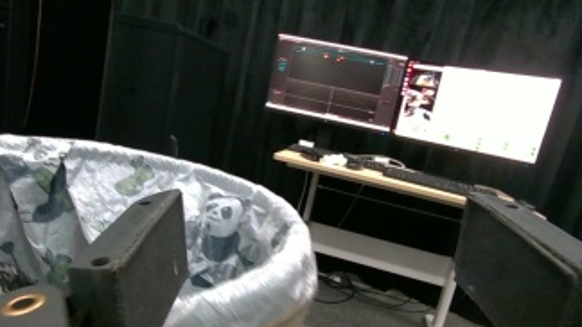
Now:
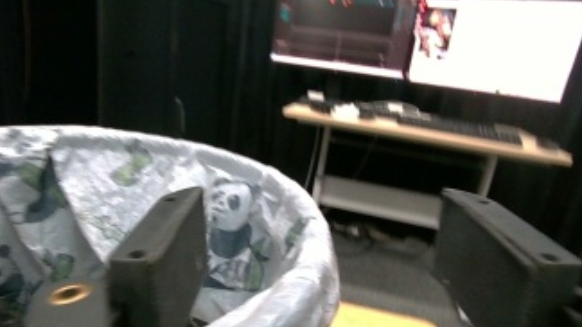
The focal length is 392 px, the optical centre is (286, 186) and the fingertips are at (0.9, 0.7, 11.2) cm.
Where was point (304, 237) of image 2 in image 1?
[289, 235]
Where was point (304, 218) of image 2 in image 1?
[289, 222]
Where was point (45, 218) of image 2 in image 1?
[51, 220]
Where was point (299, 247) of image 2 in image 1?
[283, 242]
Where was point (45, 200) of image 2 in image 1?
[53, 203]
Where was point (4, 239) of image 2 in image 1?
[10, 236]
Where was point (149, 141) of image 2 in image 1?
[153, 158]
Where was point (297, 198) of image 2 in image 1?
[282, 209]
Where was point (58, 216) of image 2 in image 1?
[62, 219]
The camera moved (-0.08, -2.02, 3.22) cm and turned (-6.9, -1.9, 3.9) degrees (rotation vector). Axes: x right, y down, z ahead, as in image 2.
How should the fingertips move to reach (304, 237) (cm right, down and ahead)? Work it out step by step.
In image 1: (289, 235)
Lens distortion: small
With the camera's turn undone = (289, 235) rotated by (6.9, 1.9, -3.9) degrees = (304, 187)
Disparity in y = 187 - 237 = -50 px
Pixels from centre = 187 - 186 = 1 px
Depth = (focal length * move down - pixels from centre * move ahead) / disparity = (392 * (-2.02) - 1 * 3.22) / (-50) = (-791.84 - 3.22) / (-50) = -795.06 / (-50) = 15.9 cm
Right of the camera = (x - centre x) * depth / focal length = (304 - 286) * 15.9 / 392 = 0.7 cm
Down from the camera = (y - centre y) * depth / focal length = (237 - 186) * 15.9 / 392 = 2.1 cm
Offset = (right, down, depth) - fingertips = (0.7, 2.1, 15.9) - (0.9, 0.7, 11.2) = (-0.2, 1.4, 4.7) cm
If I closed now, would that point be between the fingertips? no
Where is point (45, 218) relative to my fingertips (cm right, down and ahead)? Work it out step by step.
In image 1: (51, 220)
Lens distortion: small
With the camera's turn undone = (51, 220) rotated by (6.9, 1.9, -3.9) degrees = (71, 188)
Disparity in y = 188 - 218 = -30 px
Pixels from centre = 188 - 186 = 2 px
Depth = (focal length * move down - pixels from centre * move ahead) / disparity = (392 * (-2.02) - 2 * 3.22) / (-30) = (-791.84 - 6.44) / (-30) = -798.28 / (-30) = 26.6 cm
Right of the camera = (x - centre x) * depth / focal length = (45 - 286) * 26.6 / 392 = -16.4 cm
Down from the camera = (y - centre y) * depth / focal length = (218 - 186) * 26.6 / 392 = 2.2 cm
Offset = (right, down, depth) - fingertips = (-16.4, 2.2, 26.6) - (0.9, 0.7, 11.2) = (-17.3, 1.5, 15.4) cm
If I closed now, would that point be between the fingertips? no
